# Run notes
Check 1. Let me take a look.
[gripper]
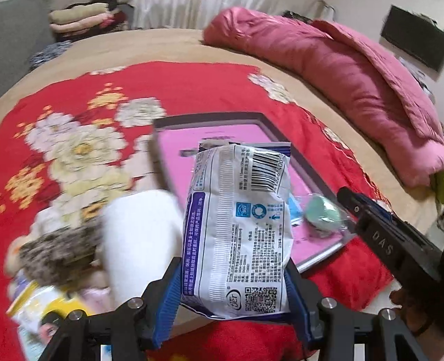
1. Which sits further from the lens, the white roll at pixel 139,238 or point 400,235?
The white roll at pixel 139,238.
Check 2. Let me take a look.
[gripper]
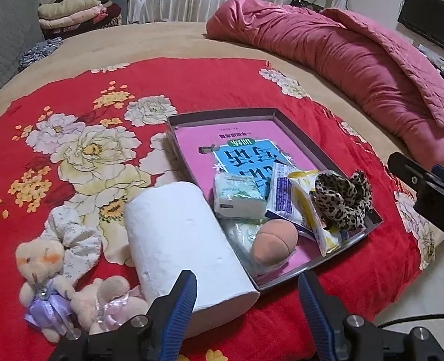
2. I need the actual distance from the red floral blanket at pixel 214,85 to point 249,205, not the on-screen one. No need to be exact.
43 centimetres.
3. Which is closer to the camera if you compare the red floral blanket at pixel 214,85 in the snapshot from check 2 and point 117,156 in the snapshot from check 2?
Point 117,156 in the snapshot from check 2.
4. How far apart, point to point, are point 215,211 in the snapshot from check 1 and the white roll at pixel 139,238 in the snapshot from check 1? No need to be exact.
8 centimetres.
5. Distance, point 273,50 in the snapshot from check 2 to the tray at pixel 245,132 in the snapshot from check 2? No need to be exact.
76 centimetres.
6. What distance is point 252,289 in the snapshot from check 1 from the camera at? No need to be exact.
9 centimetres.
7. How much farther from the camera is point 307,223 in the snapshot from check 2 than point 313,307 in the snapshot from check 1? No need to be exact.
20 centimetres.
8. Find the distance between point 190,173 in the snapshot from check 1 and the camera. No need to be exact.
31 centimetres.
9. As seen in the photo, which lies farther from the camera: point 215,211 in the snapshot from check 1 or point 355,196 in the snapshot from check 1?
Point 355,196 in the snapshot from check 1.
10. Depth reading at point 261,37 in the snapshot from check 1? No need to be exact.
87 centimetres.
